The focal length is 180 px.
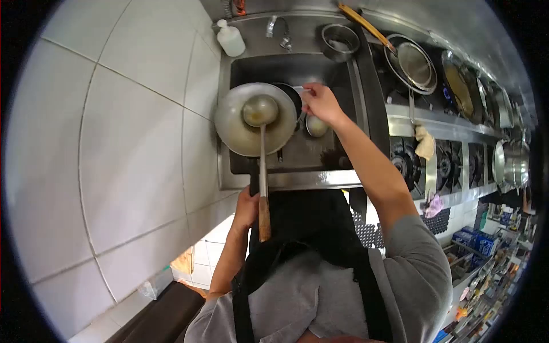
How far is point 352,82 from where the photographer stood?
614 millimetres

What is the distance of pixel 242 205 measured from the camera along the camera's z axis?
49.5 cm

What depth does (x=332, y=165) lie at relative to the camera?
3.348 feet

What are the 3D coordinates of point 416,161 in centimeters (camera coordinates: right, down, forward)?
(70.4, -3.7, 66.5)

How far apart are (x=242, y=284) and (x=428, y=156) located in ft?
3.073

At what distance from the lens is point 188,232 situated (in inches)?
16.52

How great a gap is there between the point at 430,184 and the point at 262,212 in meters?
0.845

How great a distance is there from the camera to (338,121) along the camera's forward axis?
1.286 ft

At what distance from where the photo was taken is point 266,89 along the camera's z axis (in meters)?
0.591

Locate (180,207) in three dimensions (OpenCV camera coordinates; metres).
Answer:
(-0.245, 0.099, 0.403)

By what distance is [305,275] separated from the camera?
255mm

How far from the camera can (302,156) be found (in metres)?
1.061

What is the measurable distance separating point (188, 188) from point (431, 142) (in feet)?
3.403

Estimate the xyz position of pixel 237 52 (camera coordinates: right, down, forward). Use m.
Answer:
(-0.166, -0.515, 0.636)

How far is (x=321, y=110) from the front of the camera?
41.0cm

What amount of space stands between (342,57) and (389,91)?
0.785 ft
